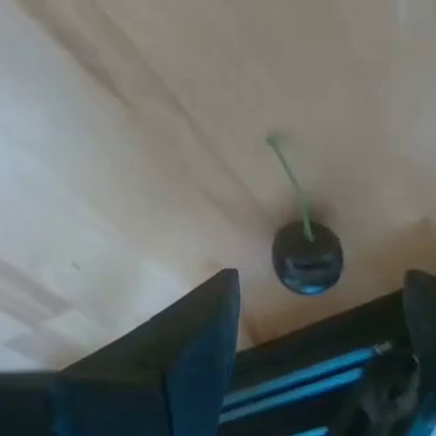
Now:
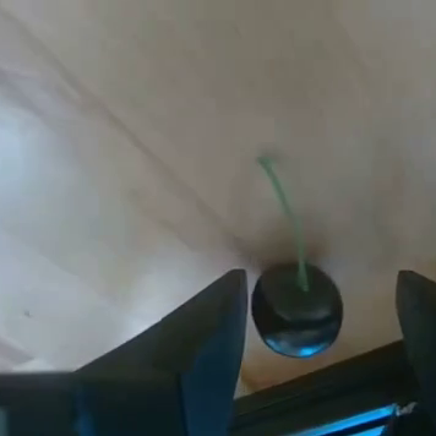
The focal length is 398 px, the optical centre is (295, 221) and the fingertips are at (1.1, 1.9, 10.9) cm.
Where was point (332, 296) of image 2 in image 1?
[334, 245]
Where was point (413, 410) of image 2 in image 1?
[390, 348]
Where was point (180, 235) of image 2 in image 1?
[215, 200]
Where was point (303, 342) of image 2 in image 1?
[311, 280]
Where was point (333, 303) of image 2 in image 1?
[335, 250]
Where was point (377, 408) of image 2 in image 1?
[362, 349]
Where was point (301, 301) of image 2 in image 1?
[309, 250]
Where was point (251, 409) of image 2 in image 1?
[254, 356]
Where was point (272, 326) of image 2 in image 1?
[287, 269]
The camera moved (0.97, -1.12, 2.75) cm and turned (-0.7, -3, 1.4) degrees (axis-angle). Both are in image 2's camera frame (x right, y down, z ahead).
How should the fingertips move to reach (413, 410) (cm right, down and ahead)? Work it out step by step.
In image 1: (390, 348)
Lens distortion: small
With the camera's turn undone = (390, 348) rotated by (0.7, 3, -1.4) degrees = (415, 342)
Shift in y = 342 - 410 = -68 px
Pixels from centre = 342 - 221 = 121 px
Depth = (focal length · move down - pixels from centre · move ahead) / shift = (398 · (-1.12) - 121 · 2.75) / (-68) = (-445.76 - 332.75) / (-68) = -778.51 / (-68) = 11.4 cm
Right of the camera = (x - centre x) · depth / focal length = (413 - 295) · 11.4 / 398 = 3.4 cm
Down from the camera = (y - centre y) · depth / focal length = (410 - 221) · 11.4 / 398 = 5.4 cm
Offset = (right, down, depth) - fingertips = (3.4, 5.4, 11.4) - (1.1, 1.9, 10.9) = (2.3, 3.5, 0.5) cm
Between the fingers? no
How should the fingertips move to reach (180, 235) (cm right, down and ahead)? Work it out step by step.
In image 1: (215, 200)
Lens distortion: small
With the camera's turn undone = (215, 200) rotated by (0.7, 3, -1.4) degrees = (236, 197)
Shift in x = 236 - 180 = 56 px
Pixels from centre = 236 - 295 = -59 px
Depth = (focal length · move right - pixels from centre · move ahead) / shift = (398 · 0.97 - (-59) · 2.75) / 56 = (386.06 - (-162.25)) / 56 = 548.31 / 56 = 9.8 cm
Right of the camera = (x - centre x) · depth / focal length = (180 - 295) · 9.8 / 398 = -2.8 cm
Down from the camera = (y - centre y) · depth / focal length = (235 - 221) · 9.8 / 398 = 0.3 cm
Offset = (right, down, depth) - fingertips = (-2.8, 0.3, 9.8) - (1.1, 1.9, 10.9) = (-3.9, -1.6, -1.1) cm
Between the fingers? maybe
